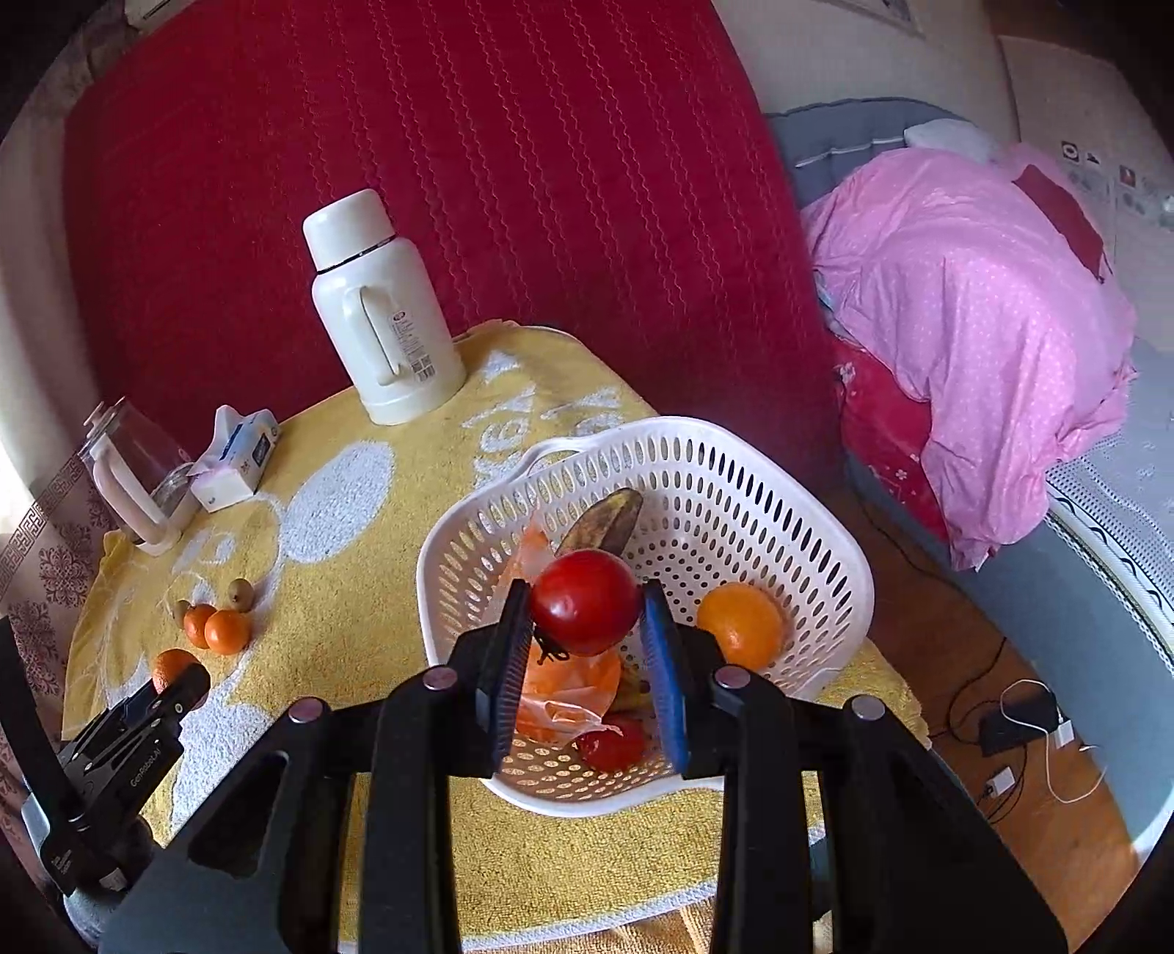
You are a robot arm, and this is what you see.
Suppose a fan blew on the pink cover at pixel [927, 289] from the side that faces away from the centre of the picture. Which way would it get pushed, left or right? -> Left.
Looking at this photo's reflection in a mirror, which side of the picture is the pink cover at pixel [927, 289] on, right or left? -> Left.
